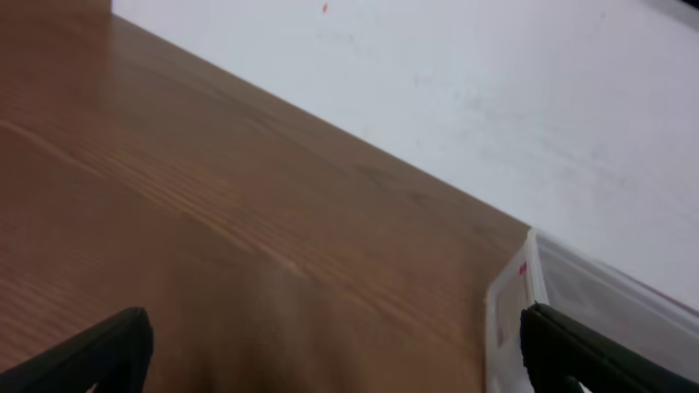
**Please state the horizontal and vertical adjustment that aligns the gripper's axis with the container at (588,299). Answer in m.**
0.287 meters right; 0.227 meters down.

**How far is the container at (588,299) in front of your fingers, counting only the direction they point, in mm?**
259 millimeters.

